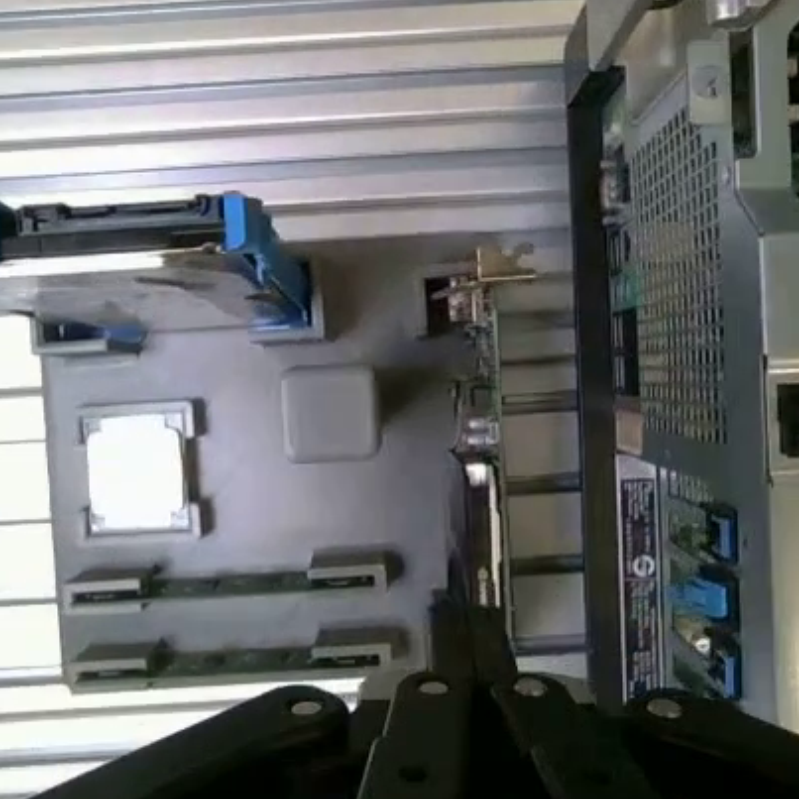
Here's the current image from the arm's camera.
1. Would you mind estimating how wide the square silver processor is? Measure in cm. Reply in plain English.
About 4.6 cm.
